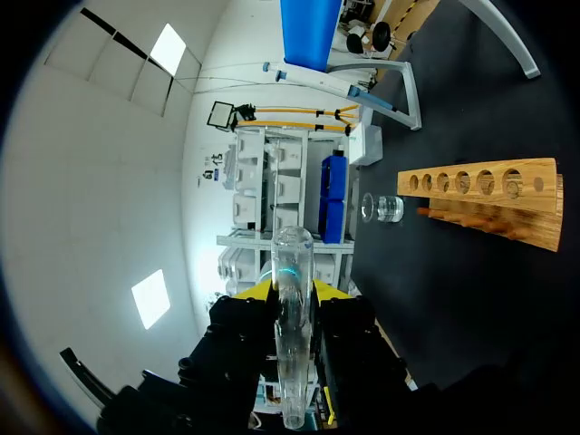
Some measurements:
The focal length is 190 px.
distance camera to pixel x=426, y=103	0.8 ft
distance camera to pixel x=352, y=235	6.9 ft
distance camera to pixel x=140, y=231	5.2 ft
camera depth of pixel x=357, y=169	7.0 ft
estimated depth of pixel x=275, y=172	5.8 ft
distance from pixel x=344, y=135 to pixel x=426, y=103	5.4 ft
